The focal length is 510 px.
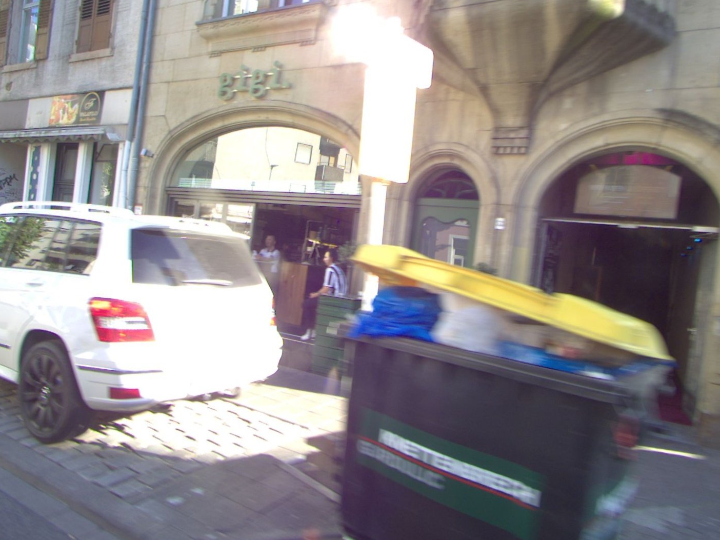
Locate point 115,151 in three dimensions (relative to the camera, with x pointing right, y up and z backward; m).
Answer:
(-5.21, 2.43, -10.54)

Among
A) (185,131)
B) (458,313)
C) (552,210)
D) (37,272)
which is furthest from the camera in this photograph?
(185,131)

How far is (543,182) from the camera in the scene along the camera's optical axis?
21.2ft

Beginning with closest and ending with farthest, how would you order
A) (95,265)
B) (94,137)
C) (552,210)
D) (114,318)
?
(114,318) → (95,265) → (552,210) → (94,137)

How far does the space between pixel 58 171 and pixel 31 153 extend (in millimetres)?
811

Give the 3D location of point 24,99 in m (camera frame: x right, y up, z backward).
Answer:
(-7.97, 3.91, -11.65)

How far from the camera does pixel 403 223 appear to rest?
7.20 m

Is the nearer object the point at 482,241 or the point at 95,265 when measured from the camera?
the point at 95,265

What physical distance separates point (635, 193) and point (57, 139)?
10784mm

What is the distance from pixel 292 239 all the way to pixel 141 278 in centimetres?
1095

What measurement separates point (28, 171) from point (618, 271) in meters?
15.3

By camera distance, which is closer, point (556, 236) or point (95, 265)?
point (95, 265)

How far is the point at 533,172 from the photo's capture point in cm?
642

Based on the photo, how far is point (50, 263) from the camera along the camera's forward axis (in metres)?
3.71

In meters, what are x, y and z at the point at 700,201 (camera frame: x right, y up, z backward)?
(6.52, 1.25, -10.11)

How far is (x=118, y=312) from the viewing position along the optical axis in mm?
3250

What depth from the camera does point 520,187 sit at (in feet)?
21.2

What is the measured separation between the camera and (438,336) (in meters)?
2.22

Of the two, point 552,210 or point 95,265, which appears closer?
point 95,265

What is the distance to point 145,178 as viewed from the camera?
9.54 m

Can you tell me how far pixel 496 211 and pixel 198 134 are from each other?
18.4ft

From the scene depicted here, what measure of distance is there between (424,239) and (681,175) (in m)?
3.21

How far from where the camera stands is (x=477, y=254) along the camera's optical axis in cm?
674
